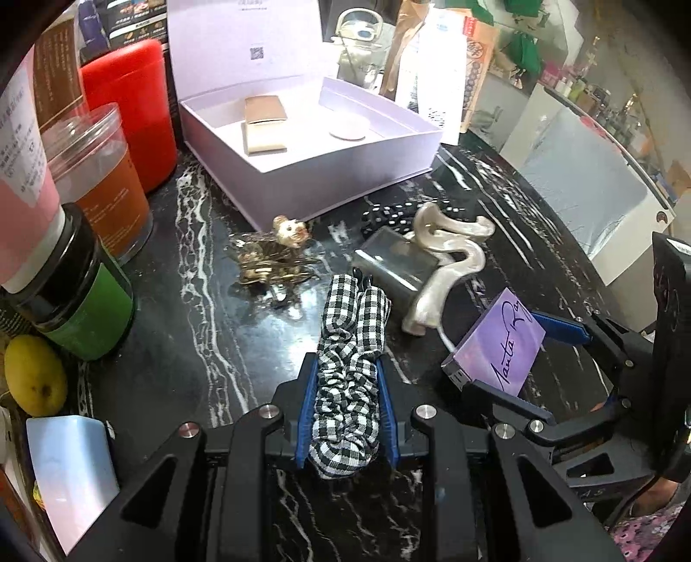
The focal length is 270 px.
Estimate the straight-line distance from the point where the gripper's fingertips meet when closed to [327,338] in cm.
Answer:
2.1

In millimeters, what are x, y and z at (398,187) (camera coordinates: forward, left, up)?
(251, -55, 107)

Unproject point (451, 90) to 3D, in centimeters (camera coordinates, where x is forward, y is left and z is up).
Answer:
(29.1, -16.4, 30.8)

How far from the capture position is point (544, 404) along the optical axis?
0.503ft

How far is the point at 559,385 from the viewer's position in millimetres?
164

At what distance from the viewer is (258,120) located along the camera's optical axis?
212 mm

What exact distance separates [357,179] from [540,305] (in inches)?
8.21

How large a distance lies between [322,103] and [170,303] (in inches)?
14.36

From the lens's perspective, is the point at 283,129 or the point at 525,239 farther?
the point at 525,239

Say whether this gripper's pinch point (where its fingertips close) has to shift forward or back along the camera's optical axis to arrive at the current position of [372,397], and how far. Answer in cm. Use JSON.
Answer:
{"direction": "back", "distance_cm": 2.9}

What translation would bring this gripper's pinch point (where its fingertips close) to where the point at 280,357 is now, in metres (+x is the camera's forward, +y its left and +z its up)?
(0.015, 0.037, -0.002)

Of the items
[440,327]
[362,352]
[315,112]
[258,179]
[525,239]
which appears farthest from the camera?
[315,112]

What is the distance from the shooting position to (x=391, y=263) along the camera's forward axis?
14.9 cm

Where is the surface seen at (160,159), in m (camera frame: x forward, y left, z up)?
(0.183, 0.175, 0.127)

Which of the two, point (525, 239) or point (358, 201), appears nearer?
point (358, 201)

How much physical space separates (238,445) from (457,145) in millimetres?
469

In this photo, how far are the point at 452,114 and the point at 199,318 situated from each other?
1.371ft

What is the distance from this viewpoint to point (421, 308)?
0.479 ft

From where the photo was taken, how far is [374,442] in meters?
0.090

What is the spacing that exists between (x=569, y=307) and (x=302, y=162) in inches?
11.87

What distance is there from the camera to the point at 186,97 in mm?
205

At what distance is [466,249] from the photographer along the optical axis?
169 mm

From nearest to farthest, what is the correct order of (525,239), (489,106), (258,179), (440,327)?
(258,179), (440,327), (525,239), (489,106)

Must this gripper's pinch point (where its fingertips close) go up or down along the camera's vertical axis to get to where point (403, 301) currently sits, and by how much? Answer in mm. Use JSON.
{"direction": "up", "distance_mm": 30}

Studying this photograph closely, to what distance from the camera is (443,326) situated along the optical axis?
0.175 metres

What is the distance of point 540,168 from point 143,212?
104.2cm
